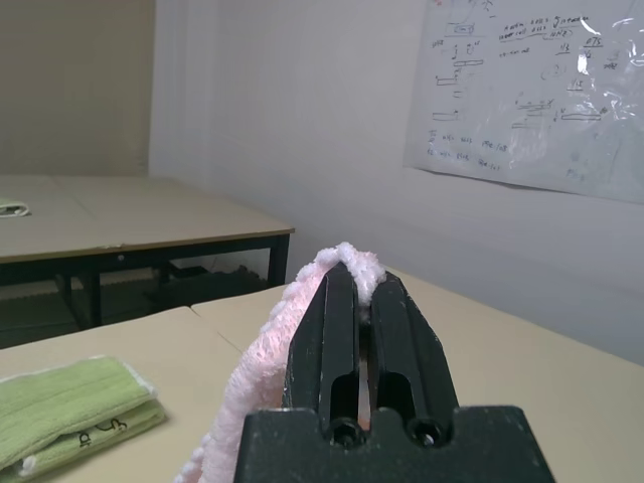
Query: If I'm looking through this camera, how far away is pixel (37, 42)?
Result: 1.88 m
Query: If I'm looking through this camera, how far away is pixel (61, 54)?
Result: 1.96 m
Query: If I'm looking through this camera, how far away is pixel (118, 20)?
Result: 2.09 m
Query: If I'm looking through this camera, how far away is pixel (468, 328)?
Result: 0.83 m
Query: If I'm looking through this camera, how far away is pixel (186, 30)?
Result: 2.28 m
